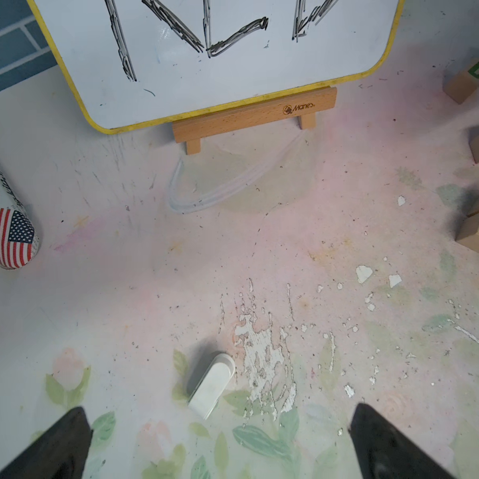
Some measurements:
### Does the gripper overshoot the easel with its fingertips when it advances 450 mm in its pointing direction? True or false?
true

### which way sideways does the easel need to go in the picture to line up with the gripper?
left

